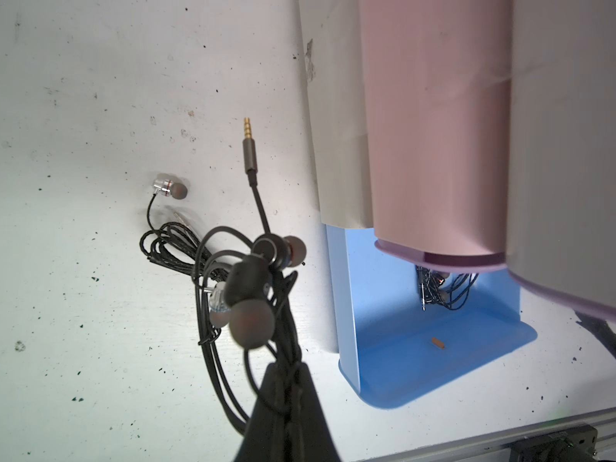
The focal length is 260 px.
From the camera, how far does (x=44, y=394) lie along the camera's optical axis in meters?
0.175

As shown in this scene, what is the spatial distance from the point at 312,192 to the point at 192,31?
148 millimetres

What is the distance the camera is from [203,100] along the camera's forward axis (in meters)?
0.194

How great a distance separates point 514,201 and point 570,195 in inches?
0.68

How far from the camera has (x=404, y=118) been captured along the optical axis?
118 mm

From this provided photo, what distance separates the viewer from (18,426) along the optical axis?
171mm

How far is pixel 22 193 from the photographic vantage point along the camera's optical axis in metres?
0.159

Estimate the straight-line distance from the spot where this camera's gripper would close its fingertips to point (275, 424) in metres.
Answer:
0.030

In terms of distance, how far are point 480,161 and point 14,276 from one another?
27.4 cm

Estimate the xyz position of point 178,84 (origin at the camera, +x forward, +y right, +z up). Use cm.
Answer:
(18.6, -9.8, 10.2)

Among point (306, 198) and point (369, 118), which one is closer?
point (369, 118)

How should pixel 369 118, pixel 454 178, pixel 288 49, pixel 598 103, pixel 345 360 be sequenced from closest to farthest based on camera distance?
pixel 598 103 → pixel 454 178 → pixel 369 118 → pixel 288 49 → pixel 345 360

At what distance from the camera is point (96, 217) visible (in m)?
0.176

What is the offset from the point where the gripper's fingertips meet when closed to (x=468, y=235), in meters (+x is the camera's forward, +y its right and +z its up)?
(0.012, 0.070, 0.048)

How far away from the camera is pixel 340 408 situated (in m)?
0.275

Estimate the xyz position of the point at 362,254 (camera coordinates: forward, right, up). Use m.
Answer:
(0.258, 0.052, -0.021)

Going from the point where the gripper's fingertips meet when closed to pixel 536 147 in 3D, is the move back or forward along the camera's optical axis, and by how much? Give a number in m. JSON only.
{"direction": "back", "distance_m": 0.018}

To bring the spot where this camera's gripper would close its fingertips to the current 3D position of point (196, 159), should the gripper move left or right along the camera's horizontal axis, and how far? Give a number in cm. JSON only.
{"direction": "left", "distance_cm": 8.1}

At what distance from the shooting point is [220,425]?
0.227m

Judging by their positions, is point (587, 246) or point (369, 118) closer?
point (587, 246)

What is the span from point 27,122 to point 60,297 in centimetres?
11.2

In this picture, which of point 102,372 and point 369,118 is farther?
point 102,372

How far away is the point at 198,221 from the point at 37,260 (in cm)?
10.7

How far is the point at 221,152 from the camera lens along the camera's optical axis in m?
0.203

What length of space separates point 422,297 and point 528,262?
0.214m

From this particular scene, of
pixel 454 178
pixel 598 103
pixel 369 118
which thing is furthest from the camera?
pixel 369 118

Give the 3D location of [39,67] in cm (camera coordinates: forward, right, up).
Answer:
(15.5, -17.5, 10.0)
